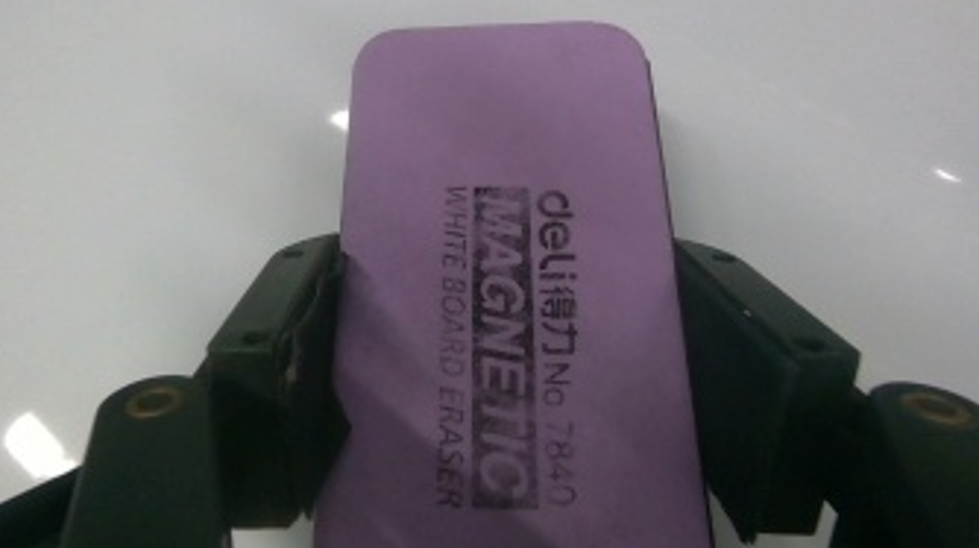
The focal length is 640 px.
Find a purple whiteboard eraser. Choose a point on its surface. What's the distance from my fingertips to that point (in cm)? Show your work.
Where the fingertips would meet: at (486, 291), depth ≈ 11.2 cm
Purple whiteboard eraser: at (511, 496), depth ≈ 7.5 cm
Forward = object depth - fingertip depth = 7.5 - 11.2 = -3.7 cm
Right of the fingertips ≈ 0.0 cm
Down from the fingertips ≈ 2.2 cm
Straight-line distance = √(forward² + right² + down²) = √((-3.7)² + 0.0² + 2.2²) = 4.3 cm
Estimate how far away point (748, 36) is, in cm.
14.1
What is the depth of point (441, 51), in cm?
9.6
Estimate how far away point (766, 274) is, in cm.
12.0
